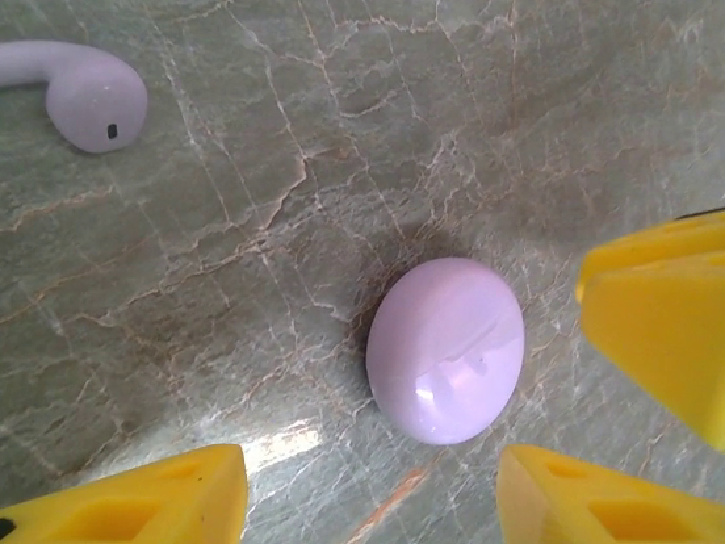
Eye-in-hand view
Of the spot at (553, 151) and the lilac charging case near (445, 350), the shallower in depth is the lilac charging case near (445, 350).
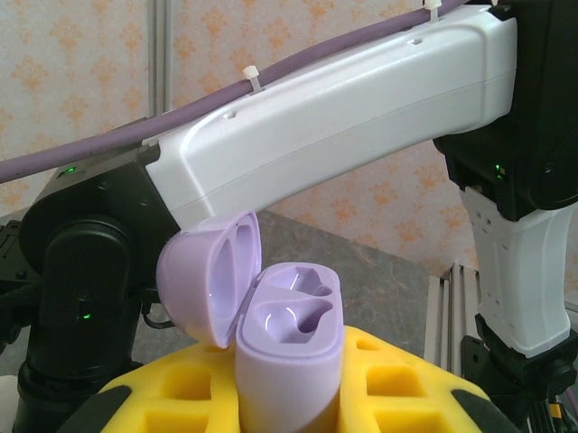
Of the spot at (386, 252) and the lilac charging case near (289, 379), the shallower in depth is the lilac charging case near (289, 379).
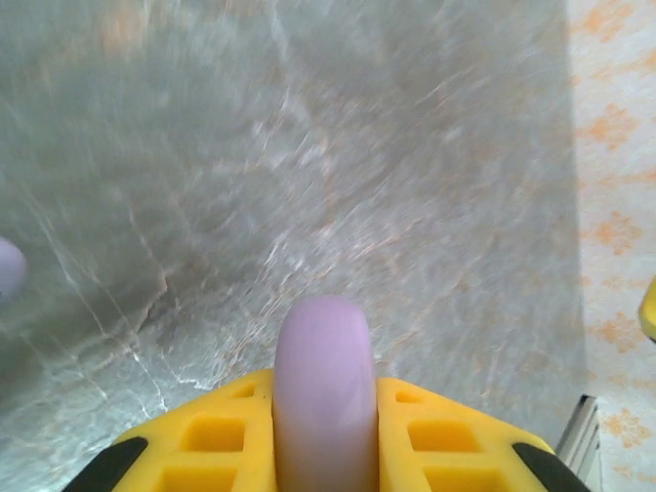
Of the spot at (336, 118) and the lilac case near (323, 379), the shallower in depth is the lilac case near (323, 379).
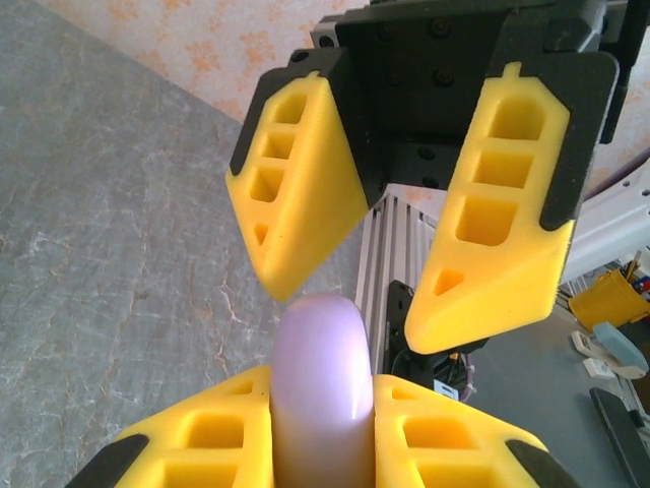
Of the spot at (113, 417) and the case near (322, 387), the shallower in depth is the case near (322, 387).
